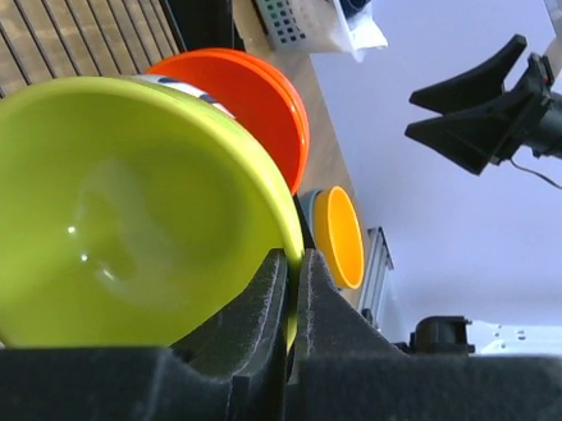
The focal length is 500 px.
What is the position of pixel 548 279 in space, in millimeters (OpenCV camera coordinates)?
(493, 128, 890)

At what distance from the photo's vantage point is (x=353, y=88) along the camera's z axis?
84.4cm

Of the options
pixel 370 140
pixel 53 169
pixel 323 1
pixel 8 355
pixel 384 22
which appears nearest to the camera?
pixel 8 355

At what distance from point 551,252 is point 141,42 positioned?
2.608 feet

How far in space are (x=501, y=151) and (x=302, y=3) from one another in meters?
0.278

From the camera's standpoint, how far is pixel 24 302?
15.9 centimetres

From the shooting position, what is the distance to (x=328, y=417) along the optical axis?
31 millimetres

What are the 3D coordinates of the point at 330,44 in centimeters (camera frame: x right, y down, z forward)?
(5.9, -19.6, 58.0)

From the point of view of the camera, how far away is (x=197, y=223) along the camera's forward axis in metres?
0.177

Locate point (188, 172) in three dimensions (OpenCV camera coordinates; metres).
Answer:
(-0.030, -0.013, 0.169)

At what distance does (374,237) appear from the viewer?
3.059 ft

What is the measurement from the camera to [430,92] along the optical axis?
50.8 cm

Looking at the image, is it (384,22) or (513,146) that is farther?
(384,22)

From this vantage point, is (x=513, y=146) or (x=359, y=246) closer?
(x=513, y=146)

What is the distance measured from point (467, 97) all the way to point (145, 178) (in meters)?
0.419

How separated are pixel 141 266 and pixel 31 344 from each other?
41mm

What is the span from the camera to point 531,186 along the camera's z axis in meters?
0.826

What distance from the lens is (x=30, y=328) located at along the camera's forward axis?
0.514ft

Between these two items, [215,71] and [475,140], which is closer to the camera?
[215,71]

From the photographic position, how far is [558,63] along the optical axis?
1.372 ft

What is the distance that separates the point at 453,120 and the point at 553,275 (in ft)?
1.932

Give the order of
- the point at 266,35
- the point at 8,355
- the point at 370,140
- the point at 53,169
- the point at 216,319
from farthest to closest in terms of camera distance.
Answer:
the point at 370,140 → the point at 266,35 → the point at 53,169 → the point at 216,319 → the point at 8,355

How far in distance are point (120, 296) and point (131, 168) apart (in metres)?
0.045
